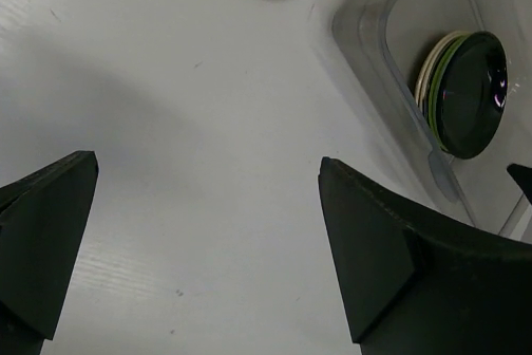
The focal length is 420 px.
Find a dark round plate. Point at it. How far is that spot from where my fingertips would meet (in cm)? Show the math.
Where the fingertips would meet: at (204, 163), depth ~ 14.9 cm
Dark round plate: at (471, 92), depth ~ 50.0 cm
Forward = object depth - fingertip depth = 50.0 - 14.9 = 35.1 cm
Right of the fingertips ~ 30.9 cm
Down from the fingertips ~ -4.6 cm
Straight-line distance = sqrt(forward**2 + right**2 + down**2) = sqrt(35.1**2 + 30.9**2 + (-4.6)**2) = 47.0 cm
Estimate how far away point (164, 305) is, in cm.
37.8
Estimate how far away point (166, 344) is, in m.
0.390
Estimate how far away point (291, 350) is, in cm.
49.3
